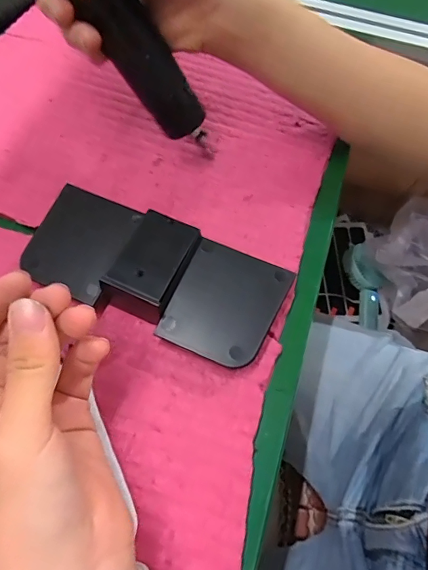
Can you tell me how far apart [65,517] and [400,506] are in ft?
0.991

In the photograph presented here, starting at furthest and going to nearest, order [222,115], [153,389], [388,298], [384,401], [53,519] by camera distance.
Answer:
[388,298] → [384,401] → [222,115] → [153,389] → [53,519]

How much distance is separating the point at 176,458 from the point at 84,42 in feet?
0.775

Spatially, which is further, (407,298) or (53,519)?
(407,298)

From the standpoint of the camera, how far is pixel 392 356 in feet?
1.659

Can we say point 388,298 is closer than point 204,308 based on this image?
No

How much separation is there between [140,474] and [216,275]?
0.117 m

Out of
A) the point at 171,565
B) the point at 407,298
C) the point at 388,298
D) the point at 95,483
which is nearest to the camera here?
the point at 95,483

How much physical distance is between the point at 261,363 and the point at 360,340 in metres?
0.286

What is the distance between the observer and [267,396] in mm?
276

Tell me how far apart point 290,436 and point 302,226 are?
284 millimetres

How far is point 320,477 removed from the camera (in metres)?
0.490

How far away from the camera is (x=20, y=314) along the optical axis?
184 mm

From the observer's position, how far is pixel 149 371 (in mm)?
274

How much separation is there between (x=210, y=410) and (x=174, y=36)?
224mm

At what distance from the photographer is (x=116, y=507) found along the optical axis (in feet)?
0.641

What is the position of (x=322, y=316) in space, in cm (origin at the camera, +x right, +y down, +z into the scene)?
(13.3, 3.5, 55.2)

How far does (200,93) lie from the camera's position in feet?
1.206

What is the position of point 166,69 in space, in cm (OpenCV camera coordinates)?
(-3.0, -14.0, 27.0)

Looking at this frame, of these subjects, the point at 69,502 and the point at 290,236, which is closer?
the point at 69,502

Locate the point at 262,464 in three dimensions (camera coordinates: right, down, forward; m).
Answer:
(0.027, 0.098, 0.265)

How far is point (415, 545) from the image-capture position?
359mm

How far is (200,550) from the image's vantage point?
0.238 meters
